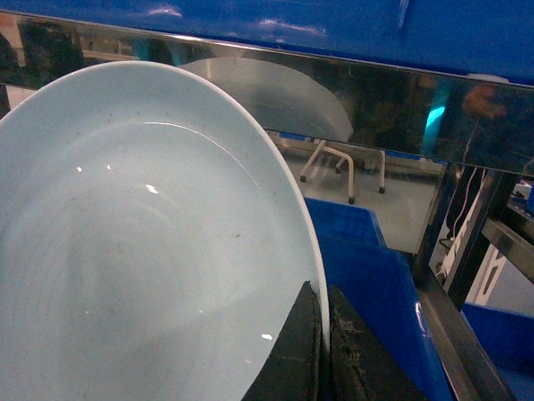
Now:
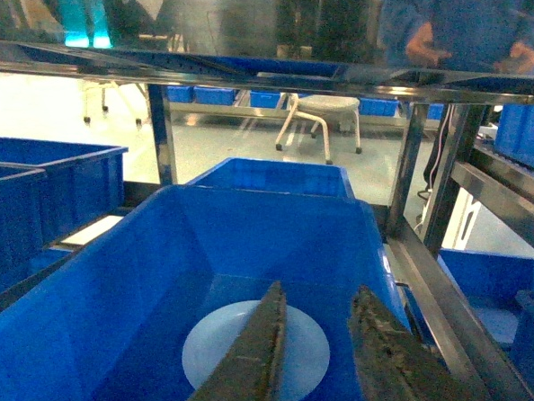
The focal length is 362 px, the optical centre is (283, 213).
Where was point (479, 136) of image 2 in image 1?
[513, 194]
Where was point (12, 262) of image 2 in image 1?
hidden
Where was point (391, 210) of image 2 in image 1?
[416, 258]
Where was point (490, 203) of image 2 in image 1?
[519, 263]
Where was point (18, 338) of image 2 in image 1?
hidden
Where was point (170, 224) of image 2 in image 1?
hidden
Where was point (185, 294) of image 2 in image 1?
hidden
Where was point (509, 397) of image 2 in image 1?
out of view
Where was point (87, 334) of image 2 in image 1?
hidden
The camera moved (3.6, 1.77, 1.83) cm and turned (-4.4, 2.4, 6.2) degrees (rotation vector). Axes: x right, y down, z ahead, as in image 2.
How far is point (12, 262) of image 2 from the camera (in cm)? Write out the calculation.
In image 1: hidden, so can't triangulate
Estimated depth ≈ 67.1 cm
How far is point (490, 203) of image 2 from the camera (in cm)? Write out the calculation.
In image 1: (519, 263)
Lens distortion: small
With the camera's turn undone = (519, 263) rotated by (4.4, -2.4, -6.2) degrees = (499, 210)
Parallax in x = 499 - 490 = 9 px, too small to triangulate
Estimated depth ≈ 70.8 cm
